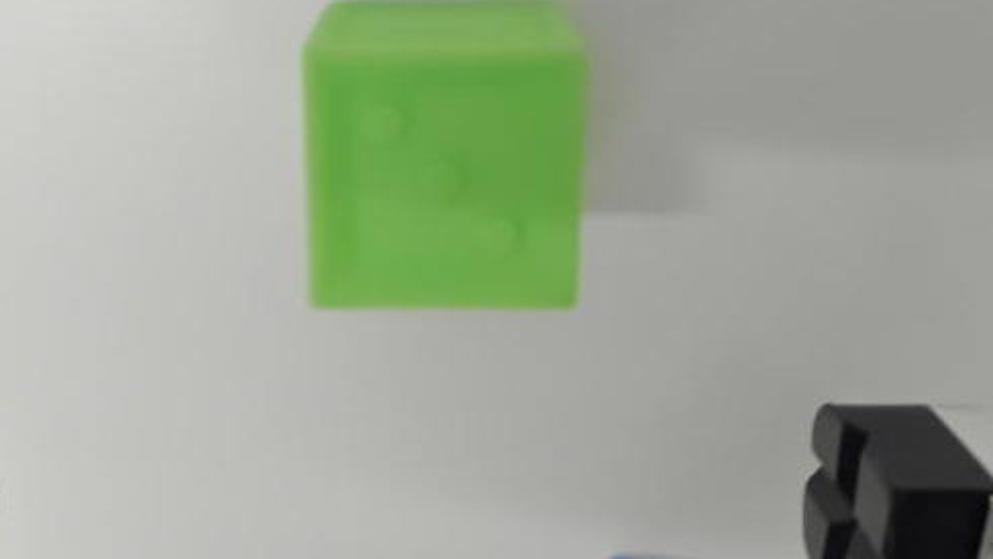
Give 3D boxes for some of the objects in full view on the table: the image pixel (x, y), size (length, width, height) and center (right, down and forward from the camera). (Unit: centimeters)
green cube: [445, 139], [5.5, 5.3, 5.3], [-1.2, -3.1, 22.2] cm

